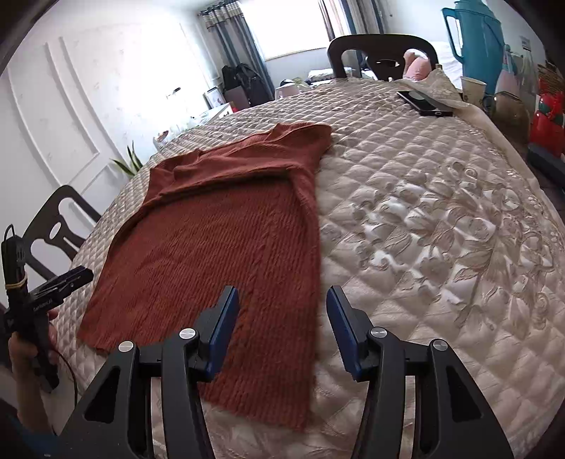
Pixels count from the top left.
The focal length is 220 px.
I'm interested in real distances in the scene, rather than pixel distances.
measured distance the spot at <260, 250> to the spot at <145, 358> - 12.7 cm.
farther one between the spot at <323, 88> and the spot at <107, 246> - The spot at <323, 88>.
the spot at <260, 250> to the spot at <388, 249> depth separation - 2.8 cm.
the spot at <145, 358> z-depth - 6.2 cm.
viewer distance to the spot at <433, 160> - 20.0 cm.
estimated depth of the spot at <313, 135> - 26.7 cm.
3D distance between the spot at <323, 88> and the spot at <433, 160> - 49.5 cm.
